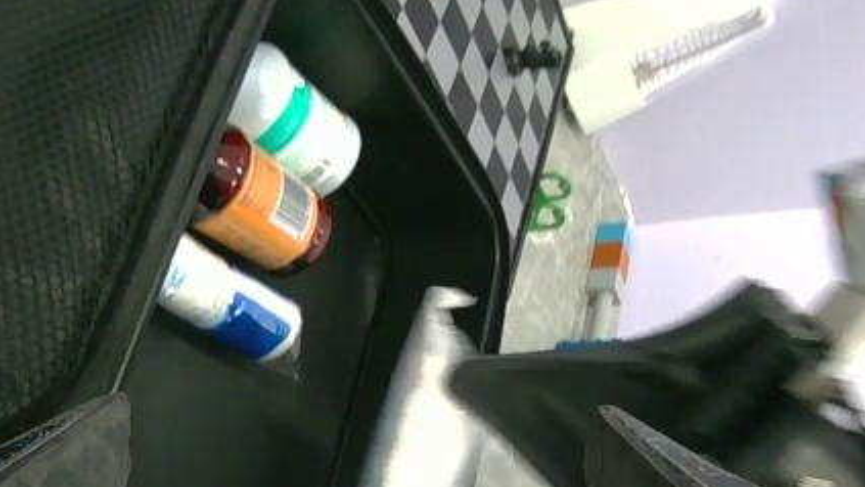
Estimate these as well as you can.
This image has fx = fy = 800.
**Hey, is the brown bottle @ x=260, y=209 within 40 cm of your fingertips right now?**
yes

**Say whether the arm needs to shift left or right to align with the white bottle @ x=283, y=115.**
left

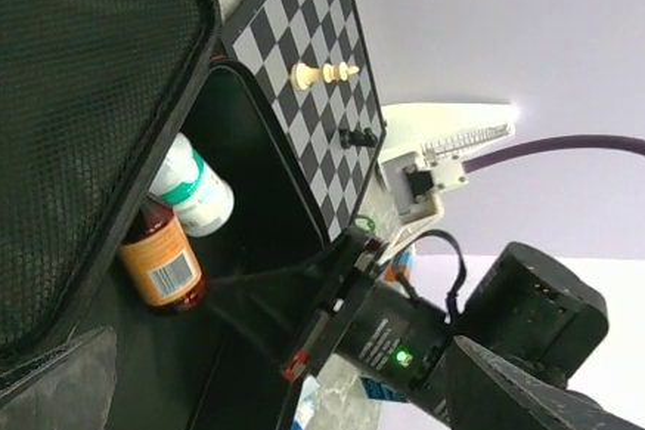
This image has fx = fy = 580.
**Hey, is the brown bottle @ x=158, y=256 within 10 cm of your fingertips right now?**
no

**Say whether the arm needs to shift left or right to align with the white bottle @ x=188, y=185.**
left

